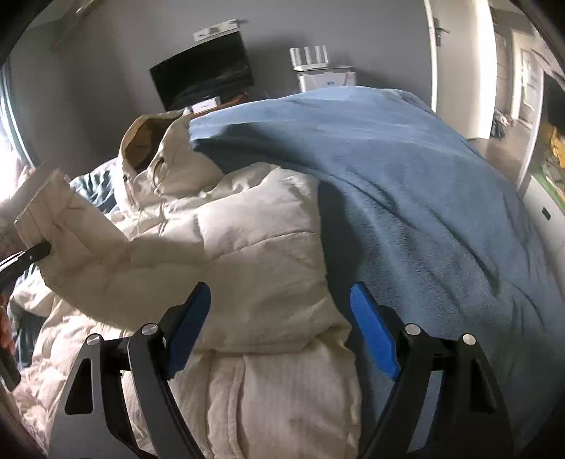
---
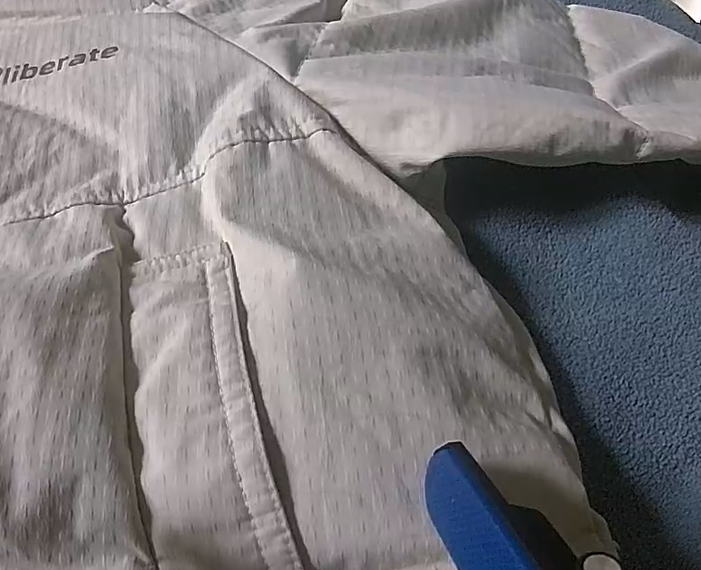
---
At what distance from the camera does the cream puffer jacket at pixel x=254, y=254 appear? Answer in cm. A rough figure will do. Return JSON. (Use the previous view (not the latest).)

{"value_cm": 23}

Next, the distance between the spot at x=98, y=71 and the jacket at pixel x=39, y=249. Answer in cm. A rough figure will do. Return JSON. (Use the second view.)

{"value_cm": 10}

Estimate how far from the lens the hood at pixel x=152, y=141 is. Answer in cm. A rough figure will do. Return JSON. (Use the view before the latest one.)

{"value_cm": 43}

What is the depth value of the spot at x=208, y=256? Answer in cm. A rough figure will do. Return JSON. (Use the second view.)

{"value_cm": 17}

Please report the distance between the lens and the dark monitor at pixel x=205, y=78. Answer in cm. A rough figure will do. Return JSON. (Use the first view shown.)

{"value_cm": 123}

